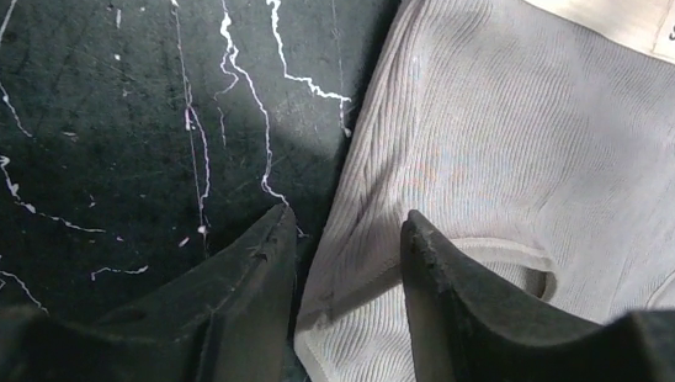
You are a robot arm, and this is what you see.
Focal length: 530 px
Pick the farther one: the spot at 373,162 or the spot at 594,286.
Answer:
the spot at 594,286
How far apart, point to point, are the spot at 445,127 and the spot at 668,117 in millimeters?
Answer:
121 millimeters
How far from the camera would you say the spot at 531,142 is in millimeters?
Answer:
181 millimeters
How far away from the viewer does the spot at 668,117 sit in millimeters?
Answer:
216 millimeters
